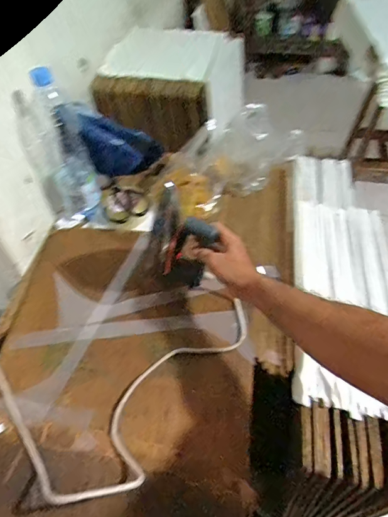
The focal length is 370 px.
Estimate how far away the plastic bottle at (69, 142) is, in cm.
78.4
